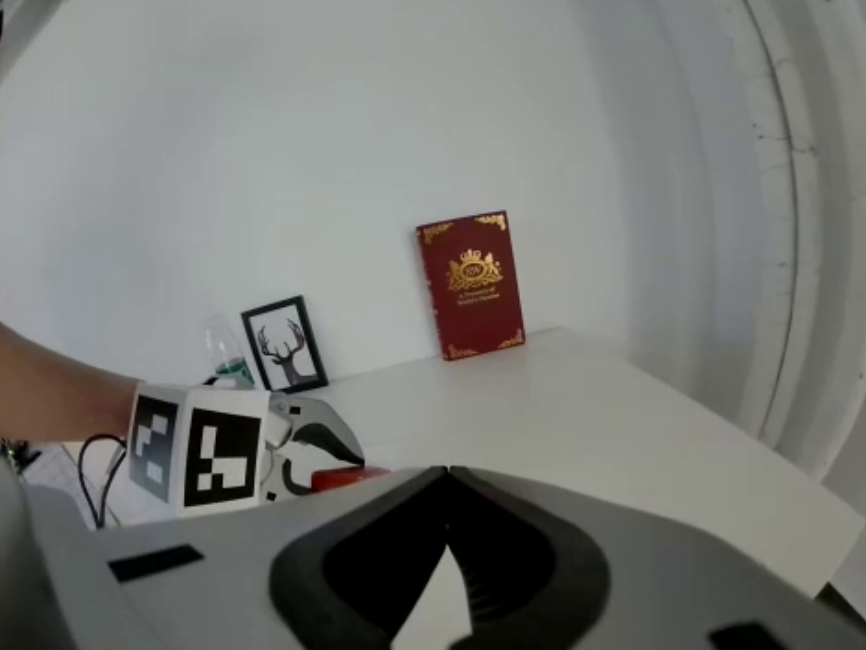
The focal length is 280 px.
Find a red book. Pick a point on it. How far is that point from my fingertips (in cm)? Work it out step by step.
Where the fingertips would meet: pixel (440, 464), depth ≈ 10.7 cm
Red book: pixel (470, 267), depth ≈ 52.9 cm
Forward = object depth - fingertip depth = 52.9 - 10.7 = 42.2 cm
Right of the fingertips ≈ 3.3 cm
Down from the fingertips ≈ -18.2 cm
Total distance = √(forward² + right² + down²) = √(42.2² + 3.3² + (-18.2)²) = 46.1 cm
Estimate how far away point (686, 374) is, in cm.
73.3
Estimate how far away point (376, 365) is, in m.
0.60
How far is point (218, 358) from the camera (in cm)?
43.5
